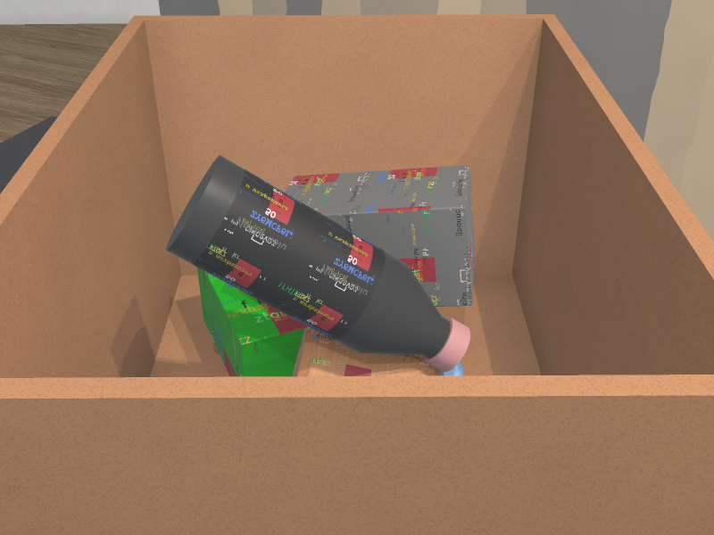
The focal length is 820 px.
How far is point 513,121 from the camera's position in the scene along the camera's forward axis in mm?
623

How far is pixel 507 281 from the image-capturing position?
2.266ft

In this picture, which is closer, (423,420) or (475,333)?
(423,420)

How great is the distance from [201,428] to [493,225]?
45.1cm

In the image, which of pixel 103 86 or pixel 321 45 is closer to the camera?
pixel 103 86

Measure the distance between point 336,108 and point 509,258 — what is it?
196 millimetres

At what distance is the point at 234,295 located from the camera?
563mm

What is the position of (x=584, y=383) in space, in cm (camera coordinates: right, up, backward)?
(7.1, -3.7, -25.9)

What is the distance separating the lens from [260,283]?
43.1cm

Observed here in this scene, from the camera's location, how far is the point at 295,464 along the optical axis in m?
0.270

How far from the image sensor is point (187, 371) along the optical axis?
595mm

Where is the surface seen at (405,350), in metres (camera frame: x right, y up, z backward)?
(0.028, -0.047, -0.466)

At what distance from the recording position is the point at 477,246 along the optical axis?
684 millimetres

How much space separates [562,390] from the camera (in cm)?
25.6

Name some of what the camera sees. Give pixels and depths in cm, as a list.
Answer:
- bottle [311,268]: 43.0 cm

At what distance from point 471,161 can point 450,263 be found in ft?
0.538

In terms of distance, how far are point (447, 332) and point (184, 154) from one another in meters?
0.277

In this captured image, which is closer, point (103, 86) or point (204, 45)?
point (103, 86)
